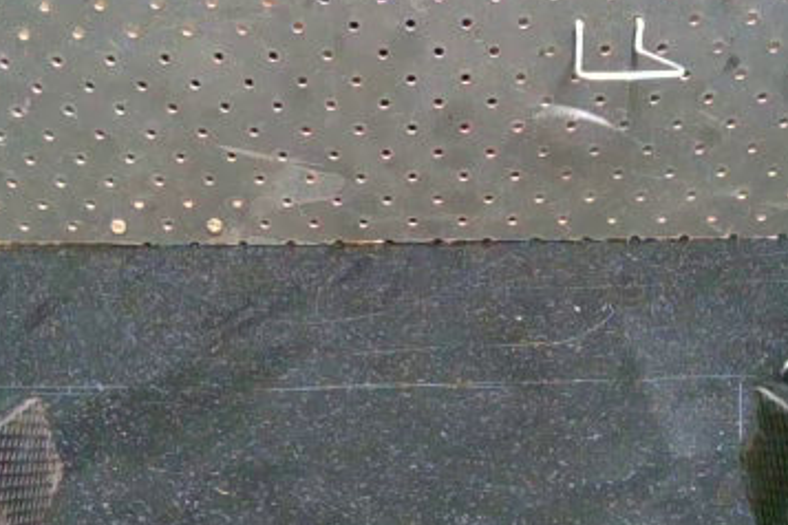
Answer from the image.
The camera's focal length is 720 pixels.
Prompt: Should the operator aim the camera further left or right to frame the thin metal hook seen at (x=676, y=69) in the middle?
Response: right

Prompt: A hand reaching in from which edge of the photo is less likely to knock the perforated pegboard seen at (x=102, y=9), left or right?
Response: right

